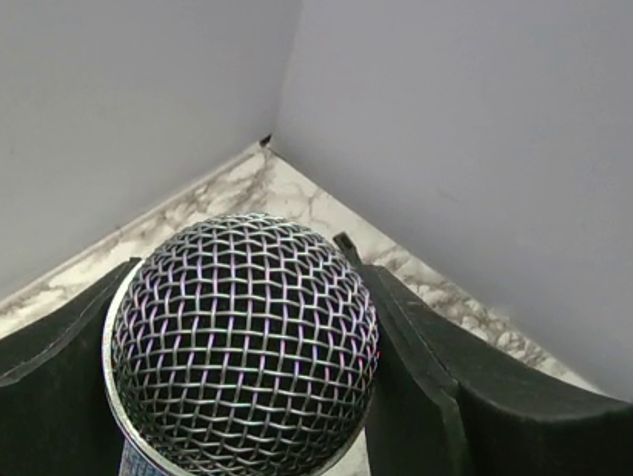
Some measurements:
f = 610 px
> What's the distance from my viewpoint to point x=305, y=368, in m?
0.099 meters
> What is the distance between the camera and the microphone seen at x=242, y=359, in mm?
96 millimeters
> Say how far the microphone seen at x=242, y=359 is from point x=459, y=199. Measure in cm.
65.6 centimeters
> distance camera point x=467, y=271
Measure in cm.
75.5 centimeters
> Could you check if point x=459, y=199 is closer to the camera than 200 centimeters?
Yes
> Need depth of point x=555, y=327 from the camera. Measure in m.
0.729 meters
